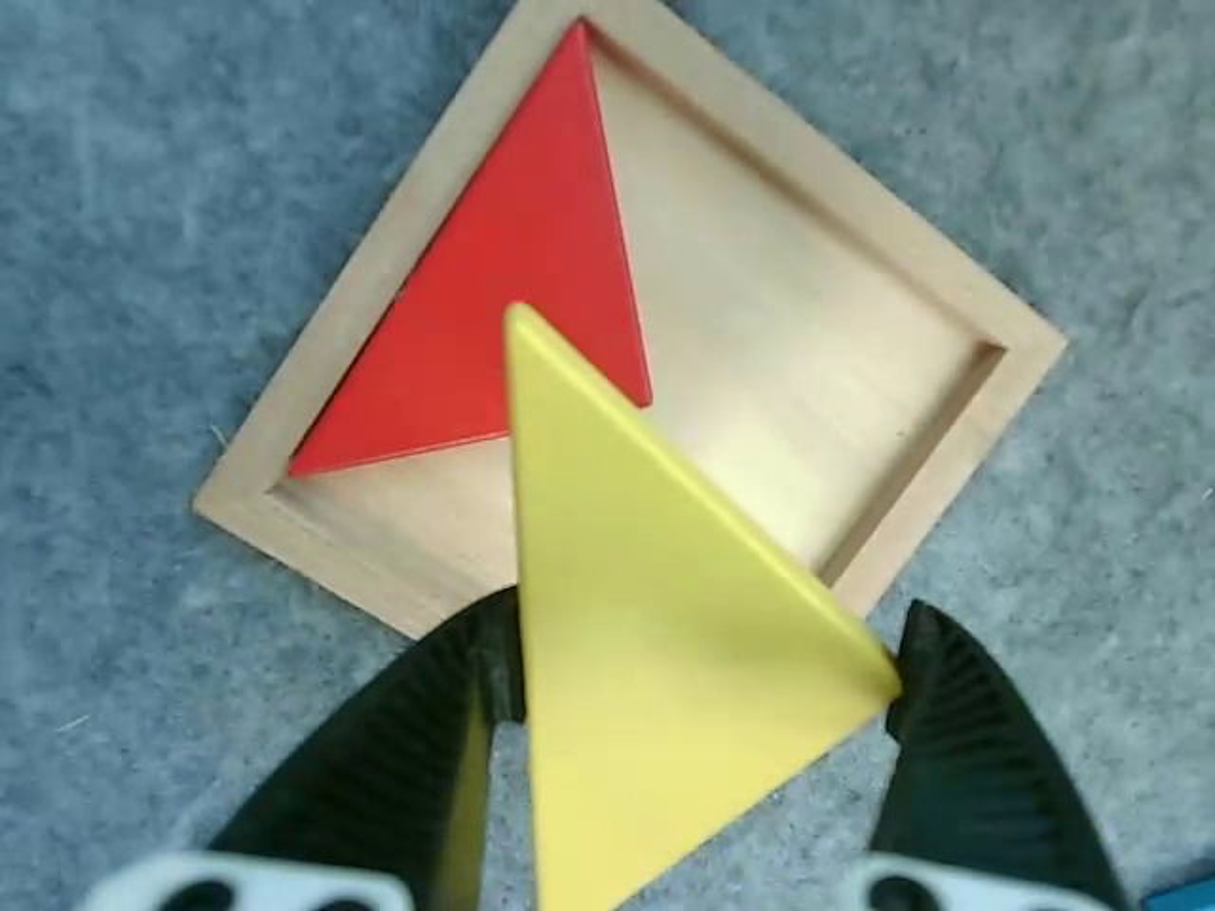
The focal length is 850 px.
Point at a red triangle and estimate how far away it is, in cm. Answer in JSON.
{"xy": [534, 236], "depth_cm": 15.1}
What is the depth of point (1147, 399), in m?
0.184
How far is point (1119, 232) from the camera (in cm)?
17.6
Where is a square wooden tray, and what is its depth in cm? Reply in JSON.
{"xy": [841, 365], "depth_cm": 17.1}
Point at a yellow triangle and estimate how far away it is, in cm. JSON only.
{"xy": [697, 669], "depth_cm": 11.2}
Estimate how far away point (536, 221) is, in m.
0.150
